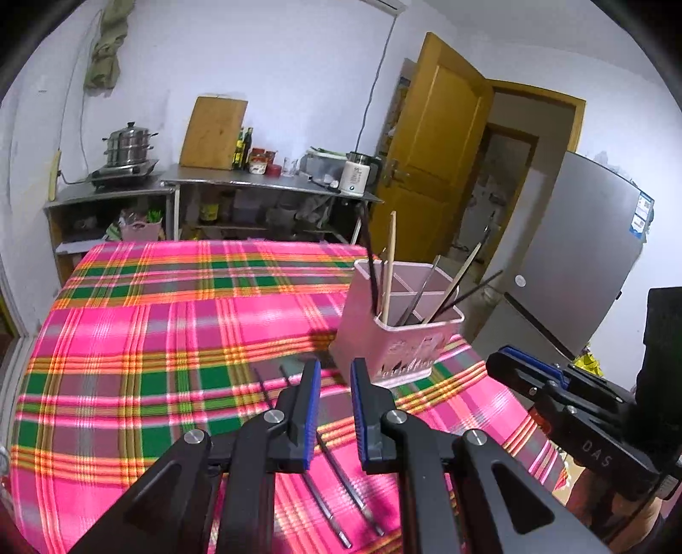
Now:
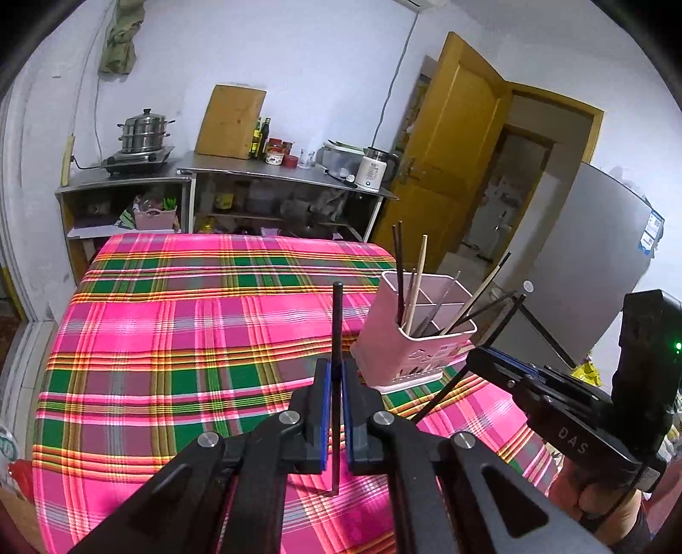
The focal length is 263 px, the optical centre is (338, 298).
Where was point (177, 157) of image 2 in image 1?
[162, 170]
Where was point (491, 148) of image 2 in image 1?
[475, 146]
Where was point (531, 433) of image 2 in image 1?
[533, 430]
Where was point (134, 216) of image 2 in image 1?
[120, 229]
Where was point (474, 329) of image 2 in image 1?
[461, 318]
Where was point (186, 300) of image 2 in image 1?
[161, 303]
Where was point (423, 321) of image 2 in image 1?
[404, 312]
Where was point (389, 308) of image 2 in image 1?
[363, 298]
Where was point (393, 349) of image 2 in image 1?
[371, 342]
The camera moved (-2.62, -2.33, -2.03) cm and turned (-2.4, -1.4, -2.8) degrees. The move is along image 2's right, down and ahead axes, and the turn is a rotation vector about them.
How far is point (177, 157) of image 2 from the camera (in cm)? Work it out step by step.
In image 1: (162, 170)
Lens distortion: too large to triangulate
Depth ≈ 111.3 cm
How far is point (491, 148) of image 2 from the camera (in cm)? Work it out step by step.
In image 1: (475, 146)
Lens distortion: too large to triangulate
Depth ≈ 153.4 cm
